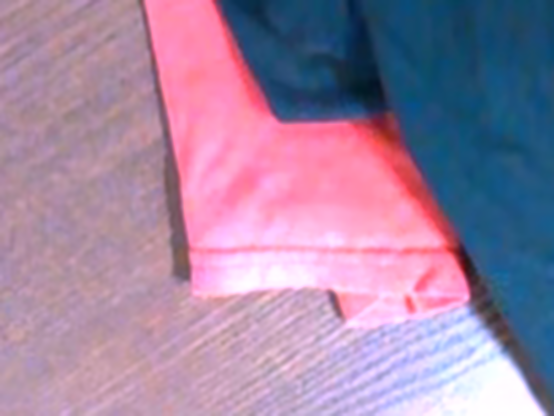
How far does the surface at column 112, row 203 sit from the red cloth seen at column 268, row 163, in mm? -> 57 millimetres.
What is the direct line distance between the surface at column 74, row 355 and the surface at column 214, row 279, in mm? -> 56 millimetres.
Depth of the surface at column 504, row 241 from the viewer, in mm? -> 293 millimetres.
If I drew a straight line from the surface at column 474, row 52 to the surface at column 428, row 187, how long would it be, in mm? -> 49 millimetres.
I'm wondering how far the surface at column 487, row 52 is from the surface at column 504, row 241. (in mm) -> 63 millimetres.
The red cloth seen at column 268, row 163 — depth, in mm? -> 302 millimetres.
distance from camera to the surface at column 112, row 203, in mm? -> 310 millimetres.
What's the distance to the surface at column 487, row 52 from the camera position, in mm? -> 280 millimetres.
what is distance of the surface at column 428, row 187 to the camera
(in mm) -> 299 millimetres.
